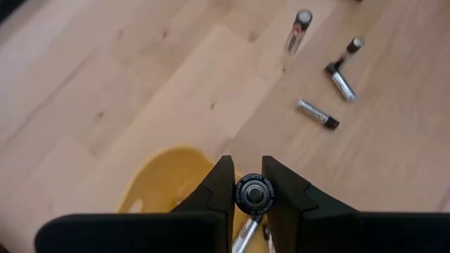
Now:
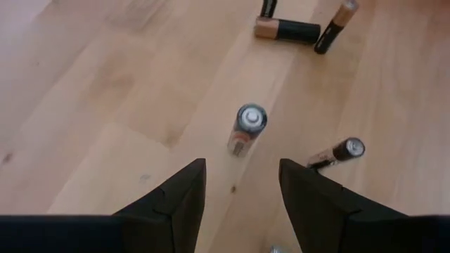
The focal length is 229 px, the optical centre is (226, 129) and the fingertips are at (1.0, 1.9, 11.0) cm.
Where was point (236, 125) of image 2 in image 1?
[295, 20]
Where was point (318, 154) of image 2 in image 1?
[338, 56]
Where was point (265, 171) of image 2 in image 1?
[305, 63]
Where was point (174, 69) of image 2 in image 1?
out of view
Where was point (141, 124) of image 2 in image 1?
[235, 27]
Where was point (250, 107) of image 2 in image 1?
[304, 11]
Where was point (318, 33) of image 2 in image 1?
out of view
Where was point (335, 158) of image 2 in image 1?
[347, 52]
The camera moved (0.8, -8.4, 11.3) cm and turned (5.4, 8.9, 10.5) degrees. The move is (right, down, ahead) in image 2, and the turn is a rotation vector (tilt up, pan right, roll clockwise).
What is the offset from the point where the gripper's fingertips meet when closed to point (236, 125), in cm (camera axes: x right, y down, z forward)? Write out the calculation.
Match in image 1: (295, 20)
Lens distortion: small
Corrected for the turn = (295, 20) rotated by (-5.4, -8.9, -10.5) degrees = (238, 41)
Disparity in y = 41 - 125 = -84 px
Pixels from centre = 41 - 129 = -88 px
Depth = (focal length * move down - pixels from centre * move ahead) / disparity = (229 * (-8.4) - (-88) * 11.3) / (-84) = (-1923.6 - (-994.4)) / (-84) = -929.2 / (-84) = 11.1 cm
Right of the camera = (x - centre x) * depth / focal length = (236 - 226) * 11.1 / 229 = 0.5 cm
Down from the camera = (y - centre y) * depth / focal length = (125 - 129) * 11.1 / 229 = -0.2 cm
From the fingertips = (right, down, depth) - fingertips = (0.5, -0.2, 11.1) - (1.0, 1.9, 11.0) = (-0.5, -2.1, 0.1) cm
Between the fingers? no
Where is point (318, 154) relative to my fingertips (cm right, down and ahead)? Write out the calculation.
Match in image 1: (338, 56)
Lens distortion: small
Corrected for the turn = (338, 56) rotated by (-5.4, -8.9, -10.5) degrees = (283, 68)
Disparity in y = 68 - 154 = -86 px
Pixels from centre = 68 - 129 = -61 px
Depth = (focal length * move down - pixels from centre * move ahead) / disparity = (229 * (-8.4) - (-61) * 11.3) / (-86) = (-1923.6 - (-689.3)) / (-86) = -1234.3 / (-86) = 14.4 cm
Right of the camera = (x - centre x) * depth / focal length = (318 - 226) * 14.4 / 229 = 5.8 cm
Down from the camera = (y - centre y) * depth / focal length = (154 - 129) * 14.4 / 229 = 1.6 cm
From the fingertips = (right, down, depth) - fingertips = (5.8, 1.6, 14.4) - (1.0, 1.9, 11.0) = (4.8, -0.3, 3.4) cm
Between the fingers? no
